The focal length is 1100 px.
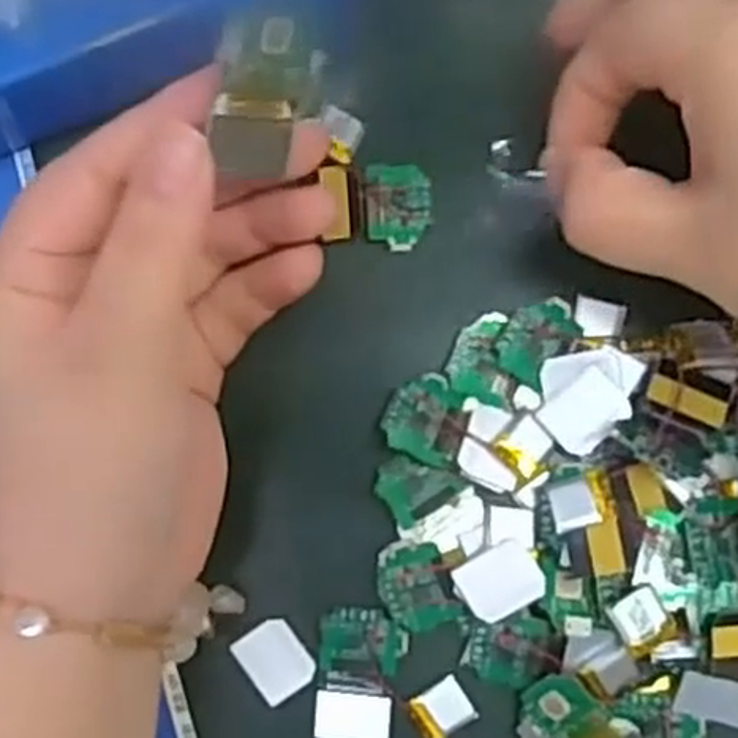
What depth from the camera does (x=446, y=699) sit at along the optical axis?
0.316 m

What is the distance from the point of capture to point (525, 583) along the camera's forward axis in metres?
0.307

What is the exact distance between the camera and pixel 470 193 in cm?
33.1

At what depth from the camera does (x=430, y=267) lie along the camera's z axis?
13.07 inches

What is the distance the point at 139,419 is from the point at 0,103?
0.469ft

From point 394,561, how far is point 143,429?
99 mm

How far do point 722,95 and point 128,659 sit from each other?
18.8cm

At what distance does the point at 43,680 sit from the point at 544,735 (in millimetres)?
144

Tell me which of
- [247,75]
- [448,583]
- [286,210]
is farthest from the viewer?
[448,583]

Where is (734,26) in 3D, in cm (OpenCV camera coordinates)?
(7.8, -7.3, 25.1)

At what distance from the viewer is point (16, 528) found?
25.0 cm

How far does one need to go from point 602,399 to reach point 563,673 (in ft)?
0.255

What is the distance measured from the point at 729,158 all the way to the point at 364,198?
0.111 meters

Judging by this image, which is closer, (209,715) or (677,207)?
(677,207)

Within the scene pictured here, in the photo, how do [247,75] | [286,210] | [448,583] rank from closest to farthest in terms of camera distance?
[247,75]
[286,210]
[448,583]

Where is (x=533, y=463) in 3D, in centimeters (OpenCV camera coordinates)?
(4.6, 2.7, 31.8)

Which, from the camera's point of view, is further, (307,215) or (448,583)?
(448,583)

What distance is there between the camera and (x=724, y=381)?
318 millimetres

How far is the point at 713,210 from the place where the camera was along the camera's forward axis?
0.839ft

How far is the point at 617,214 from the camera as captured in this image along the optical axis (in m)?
0.273

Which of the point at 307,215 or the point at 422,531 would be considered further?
the point at 422,531

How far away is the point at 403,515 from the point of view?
1.040ft

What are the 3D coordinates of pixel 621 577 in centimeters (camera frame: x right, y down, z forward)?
(6.8, 5.7, 30.4)
